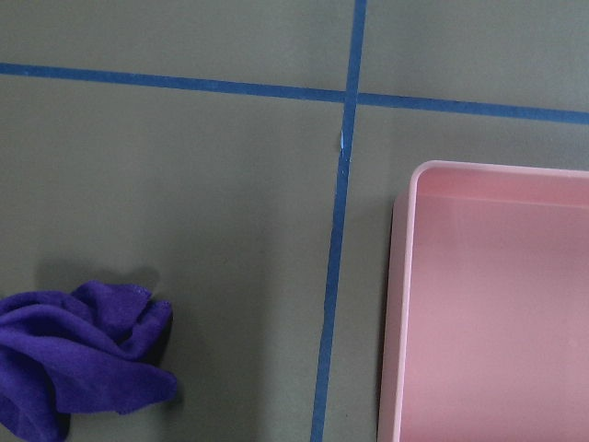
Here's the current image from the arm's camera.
Judging from the image, how far is the pink tray at (487, 312) from the purple cloth at (77, 354), in m? Format: JSON

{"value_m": 0.325}

Along the viewing direction, how far away is the purple cloth at (77, 354), in m? Format: JSON

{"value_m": 0.309}

Looking at this photo, what's the depth of the point at (208, 260), in m? Format: JSON

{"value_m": 0.374}

How far off is the point at (261, 174) from the point at (235, 351), in m? Format: JSON

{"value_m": 0.156}

From the camera, how far is the pink tray at (487, 312), in m? Format: JSON

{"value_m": 0.359}

What's the distance between the point at (573, 242) and the point at (368, 201), in m? Format: JSON

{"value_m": 0.175}

What is the distance between the camera and the point at (214, 309), in m? Format: JSON

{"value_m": 0.371}

How far would I have to move to get from the point at (446, 53) to the point at (214, 309) in a straight line, in m? Format: JSON

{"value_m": 0.303}

